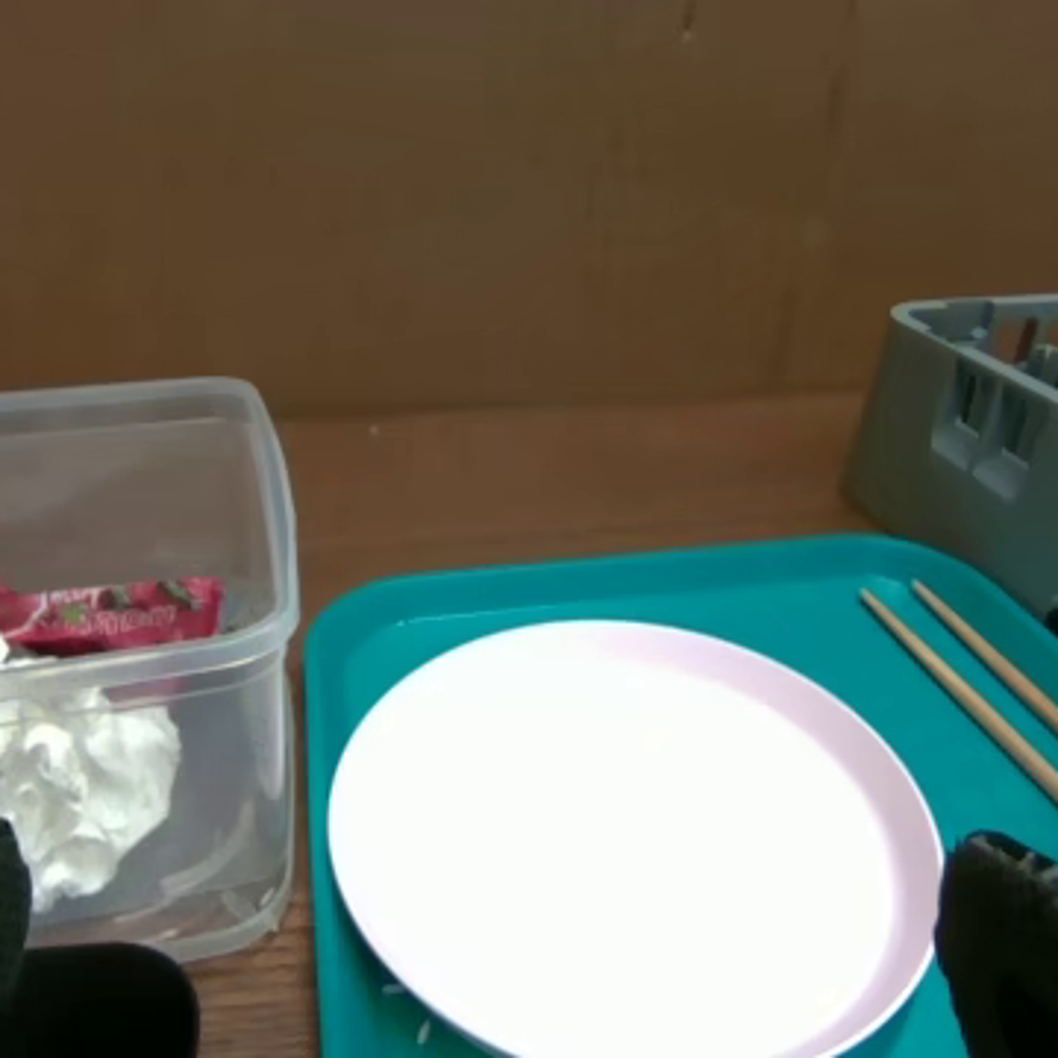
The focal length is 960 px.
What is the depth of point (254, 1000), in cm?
26.2
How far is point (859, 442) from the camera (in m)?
0.518
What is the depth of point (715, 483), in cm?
54.2
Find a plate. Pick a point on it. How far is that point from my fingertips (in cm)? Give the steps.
Where the fingertips would meet: pixel (478, 869), depth ≈ 9.5 cm
Plate: pixel (633, 839), depth ≈ 30.4 cm
Ahead = object depth - fingertip depth = 30.4 - 9.5 = 20.9 cm
Right of the fingertips ≈ 4.7 cm
Down from the fingertips ≈ 6.4 cm
Straight-line distance = sqrt(ahead^2 + right^2 + down^2) = sqrt(20.9^2 + 4.7^2 + 6.4^2) = 22.4 cm
